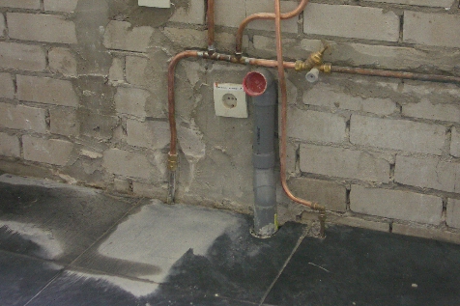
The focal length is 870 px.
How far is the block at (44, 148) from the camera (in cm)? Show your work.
Edge pixels: (22, 147), (71, 153)
True size ≈ 13.1 cm
Size in the image = sqrt((71 - 22)^2 + (153 - 147)^2) = 49 px
Distance from the camera = focal length * true size / size in the image = 870 * 13.1 / 49 = 232.6 cm
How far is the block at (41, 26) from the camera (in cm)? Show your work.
Edge pixels: (7, 26), (74, 30)
True size ≈ 17.3 cm
Size in the image = sqrt((74 - 7)^2 + (30 - 26)^2) = 67 px
Distance from the camera = focal length * true size / size in the image = 870 * 17.3 / 67 = 224.6 cm
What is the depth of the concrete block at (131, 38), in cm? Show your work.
Edge pixels: (104, 33), (150, 39)
True size ≈ 11.4 cm
Size in the image = sqrt((150 - 104)^2 + (39 - 33)^2) = 46 px
Distance from the camera = focal length * true size / size in the image = 870 * 11.4 / 46 = 215.6 cm
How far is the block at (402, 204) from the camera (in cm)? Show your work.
Edge pixels: (349, 198), (442, 210)
True size ≈ 21.8 cm
Size in the image = sqrt((442 - 349)^2 + (210 - 198)^2) = 94 px
Distance from the camera = focal length * true size / size in the image = 870 * 21.8 / 94 = 201.8 cm
